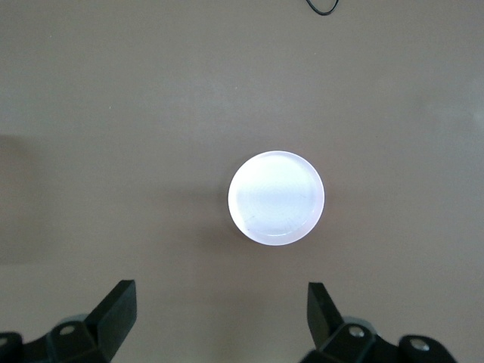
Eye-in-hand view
Can you tell whether the white plate near <276, 192> is broader than 300 millimeters? no
The white plate near <276, 192> is how far from the camera? roughly 571 millimeters
